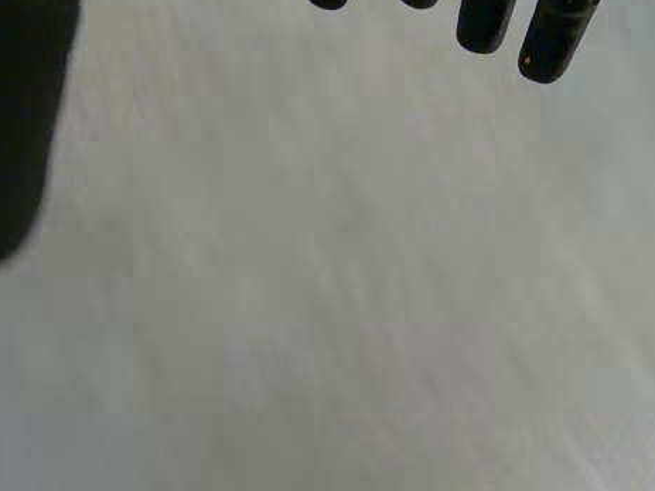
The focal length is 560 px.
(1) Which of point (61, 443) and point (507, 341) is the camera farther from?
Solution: point (507, 341)
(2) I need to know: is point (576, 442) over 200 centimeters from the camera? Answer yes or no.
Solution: no
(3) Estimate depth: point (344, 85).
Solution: 63.3 centimeters
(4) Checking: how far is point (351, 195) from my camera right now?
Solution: 66.8 centimeters
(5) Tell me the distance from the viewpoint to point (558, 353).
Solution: 87.8 centimeters
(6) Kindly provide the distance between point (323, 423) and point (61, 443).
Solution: 30.6 centimeters
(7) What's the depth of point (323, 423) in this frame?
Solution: 72.5 centimeters
